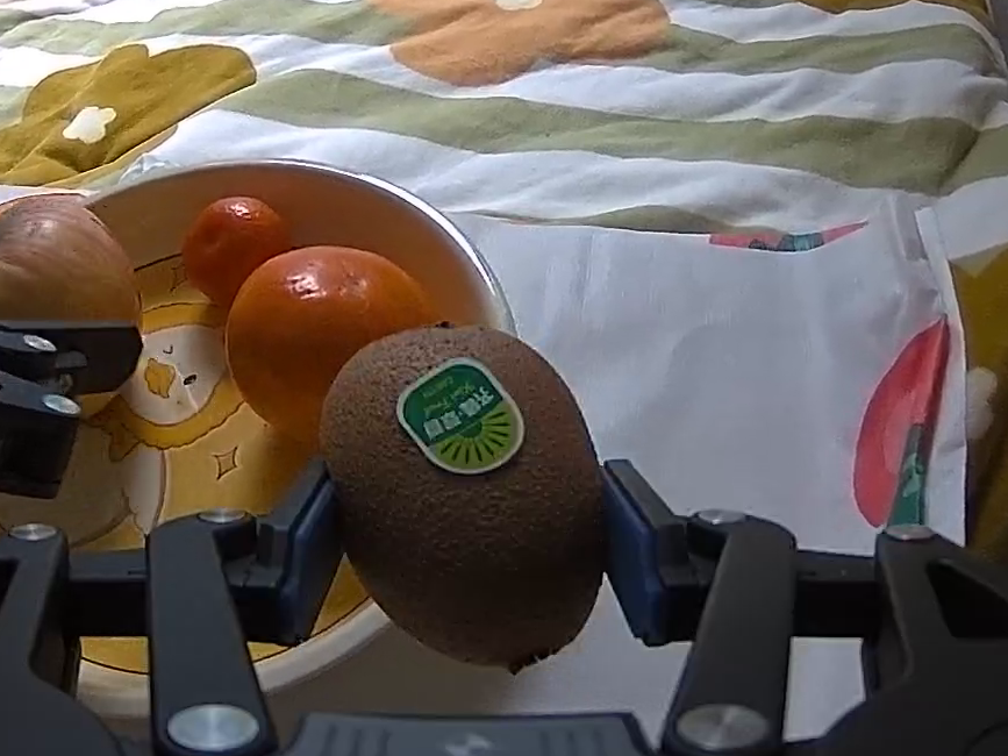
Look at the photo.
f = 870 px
### Looking at this photo, is the bowl or the kiwi farther from where the picture was taken?
1. the bowl
2. the kiwi
1. the bowl

### For the kiwi, is its width over 0.02 m?
1. No
2. Yes
2. Yes

### What distance is there between the kiwi located at (484, 562) and the bowl located at (173, 447)?
1. 0.112 m
2. 0.171 m
2. 0.171 m

### What's the biggest dimension of the kiwi?
1. 0.037 m
2. 0.086 m
3. 0.056 m
3. 0.056 m

